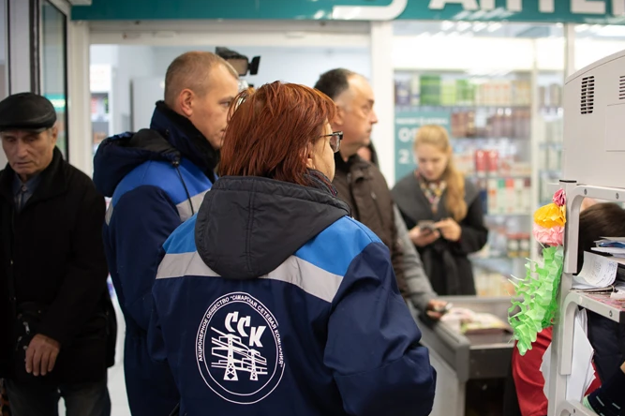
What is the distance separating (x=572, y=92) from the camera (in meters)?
1.76

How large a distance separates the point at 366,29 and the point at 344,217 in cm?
379

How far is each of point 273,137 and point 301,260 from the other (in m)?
0.28

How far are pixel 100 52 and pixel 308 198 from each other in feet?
13.1

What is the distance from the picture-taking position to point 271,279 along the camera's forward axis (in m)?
1.45

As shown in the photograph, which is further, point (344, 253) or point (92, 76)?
point (92, 76)

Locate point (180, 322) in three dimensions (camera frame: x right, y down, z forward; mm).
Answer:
(-287, 251, 1553)

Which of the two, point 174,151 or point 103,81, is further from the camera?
point 103,81

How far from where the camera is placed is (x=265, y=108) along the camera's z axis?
1552 mm

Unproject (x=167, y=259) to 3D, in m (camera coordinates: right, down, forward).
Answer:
(-0.33, 0.12, 1.61)

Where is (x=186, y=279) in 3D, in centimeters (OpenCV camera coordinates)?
(-27, 15, 154)

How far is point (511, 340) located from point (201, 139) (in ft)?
4.80

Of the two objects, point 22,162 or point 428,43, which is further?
point 428,43

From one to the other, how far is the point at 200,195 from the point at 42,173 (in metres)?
0.85

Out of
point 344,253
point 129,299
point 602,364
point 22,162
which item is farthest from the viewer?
point 22,162

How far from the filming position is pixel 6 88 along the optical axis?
10.5ft

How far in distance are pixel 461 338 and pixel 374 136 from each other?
2592mm

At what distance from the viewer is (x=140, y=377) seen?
227 cm

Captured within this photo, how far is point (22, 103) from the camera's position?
2840 millimetres

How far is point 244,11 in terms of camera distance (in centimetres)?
489

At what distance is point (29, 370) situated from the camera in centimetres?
274

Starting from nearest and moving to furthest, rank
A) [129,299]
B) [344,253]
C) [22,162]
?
[344,253]
[129,299]
[22,162]

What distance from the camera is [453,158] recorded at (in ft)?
17.4
